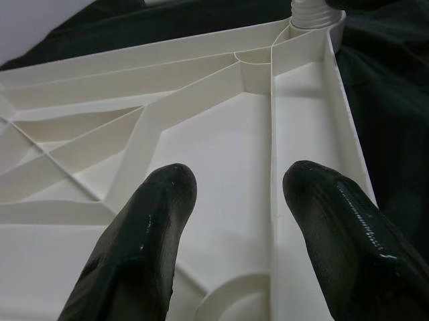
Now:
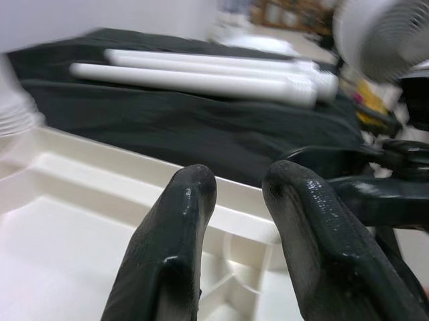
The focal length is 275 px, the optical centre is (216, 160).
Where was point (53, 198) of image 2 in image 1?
[120, 96]
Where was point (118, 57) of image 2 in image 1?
out of view
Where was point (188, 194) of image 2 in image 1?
on the gripper
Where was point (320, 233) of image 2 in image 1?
on the gripper
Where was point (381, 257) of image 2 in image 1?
on the gripper
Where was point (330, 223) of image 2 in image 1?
on the gripper
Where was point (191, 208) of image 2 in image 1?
on the gripper
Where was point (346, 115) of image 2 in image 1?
out of view
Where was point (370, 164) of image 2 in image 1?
out of view
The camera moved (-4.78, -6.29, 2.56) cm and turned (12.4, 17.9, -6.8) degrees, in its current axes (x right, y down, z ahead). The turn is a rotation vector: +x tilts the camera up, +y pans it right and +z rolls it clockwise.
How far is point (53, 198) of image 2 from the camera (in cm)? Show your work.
Same point in image 1: (120, 96)
Lens distortion: small
With the camera's turn undone = (120, 96) rotated by (-12.4, -17.9, 6.8) degrees = (20, 133)
Shift in y = 133 - 198 = -65 px
Pixels from centre = 133 - 160 = -27 px
Depth = (focal length * move down - pixels from centre * move ahead) / shift = (275 * (-6.29) - (-27) * 2.56) / (-65) = (-1729.75 - (-69.12)) / (-65) = -1660.63 / (-65) = 25.5 cm
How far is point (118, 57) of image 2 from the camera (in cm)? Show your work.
Same point in image 1: out of view, so can't triangulate
Estimated depth ~ 52.6 cm
